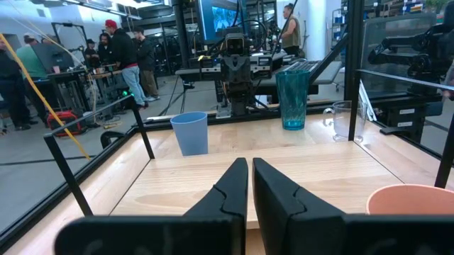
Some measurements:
(1) Would the left-right distance between the orange cup at 401,198 and the blue cup at 189,123 start shrinking if the orange cup at 401,198 rolled toward the left of the picture?
a) yes
b) no
Solution: a
(2) Were the orange cup at 401,198 and the blue cup at 189,123 swapped, would the camera then see the blue cup at 189,123 to the left or right of the orange cup at 401,198?
a) right
b) left
Solution: a
(3) With equal real widths, which would appear narrower in the image: the orange cup at 401,198 or the blue cup at 189,123?
a) the orange cup
b) the blue cup
Solution: b
